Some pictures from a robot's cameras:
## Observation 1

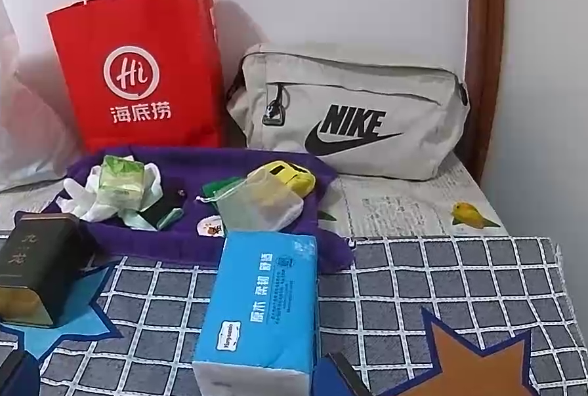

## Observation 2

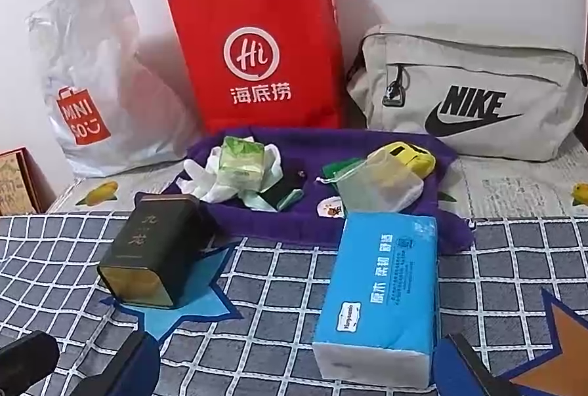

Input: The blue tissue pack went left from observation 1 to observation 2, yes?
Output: no
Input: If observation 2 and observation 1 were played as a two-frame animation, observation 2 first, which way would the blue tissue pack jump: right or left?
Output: left
